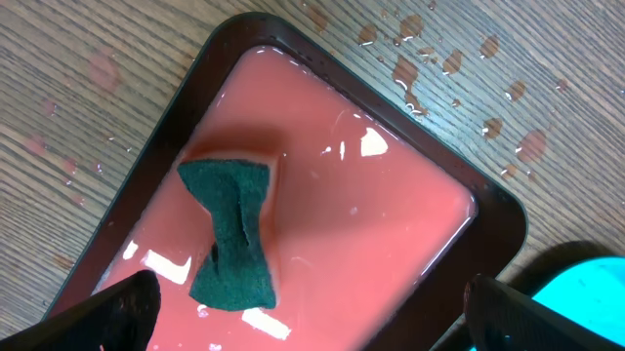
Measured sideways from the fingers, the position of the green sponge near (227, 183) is four centimetres left.
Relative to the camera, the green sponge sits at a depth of sixteen centimetres.
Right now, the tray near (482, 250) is thirteen centimetres from the gripper tips.
